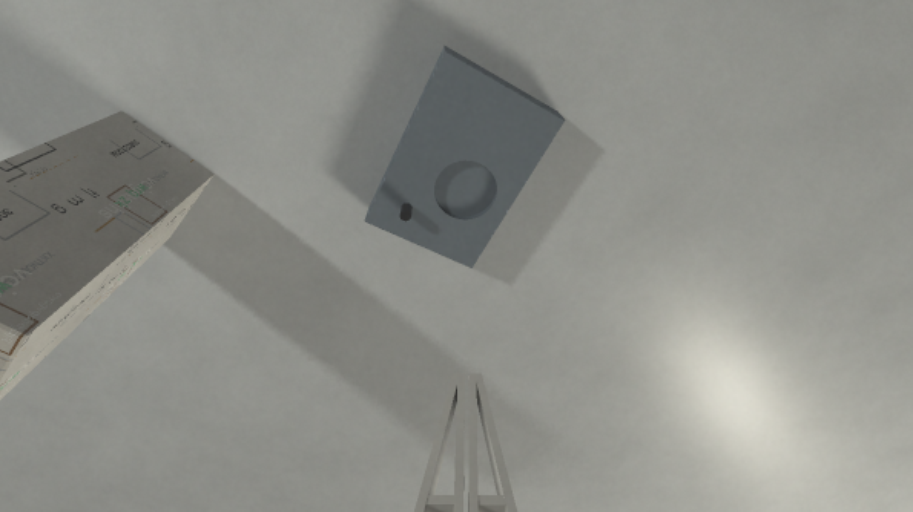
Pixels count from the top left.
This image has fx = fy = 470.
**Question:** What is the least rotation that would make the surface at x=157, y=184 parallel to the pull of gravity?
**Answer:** 0 deg

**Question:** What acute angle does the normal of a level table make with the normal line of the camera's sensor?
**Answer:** 30 deg

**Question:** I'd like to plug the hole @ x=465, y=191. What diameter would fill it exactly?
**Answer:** 3.1 cm

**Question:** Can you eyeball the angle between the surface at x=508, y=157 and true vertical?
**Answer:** 90 deg

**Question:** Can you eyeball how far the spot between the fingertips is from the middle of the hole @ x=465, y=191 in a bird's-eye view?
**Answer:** 0.9 cm

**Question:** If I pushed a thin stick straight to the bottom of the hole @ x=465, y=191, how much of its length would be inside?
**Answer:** 0.4 cm

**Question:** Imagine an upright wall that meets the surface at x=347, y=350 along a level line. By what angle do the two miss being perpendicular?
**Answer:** 0 deg

